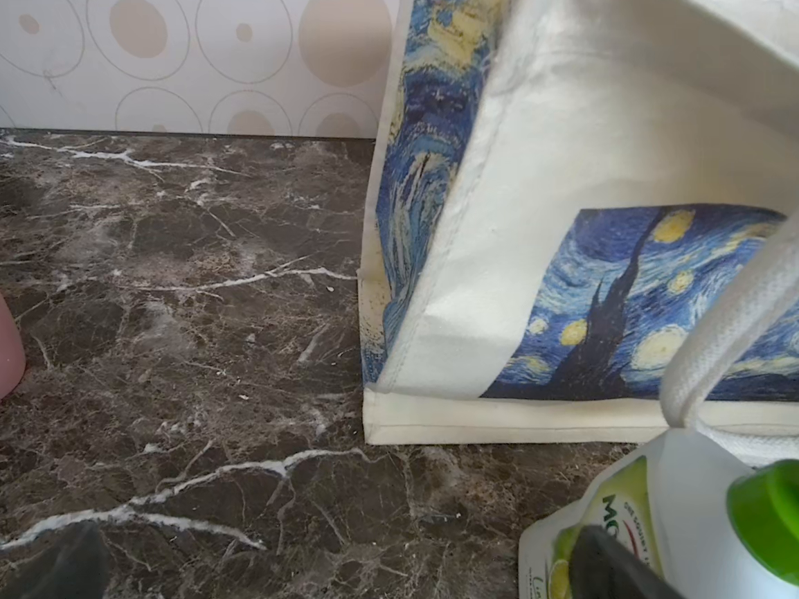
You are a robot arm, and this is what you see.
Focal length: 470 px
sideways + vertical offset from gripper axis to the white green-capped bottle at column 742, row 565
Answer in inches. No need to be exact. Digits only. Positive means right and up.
+5, -2
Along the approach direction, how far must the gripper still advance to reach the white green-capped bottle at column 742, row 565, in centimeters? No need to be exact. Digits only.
3
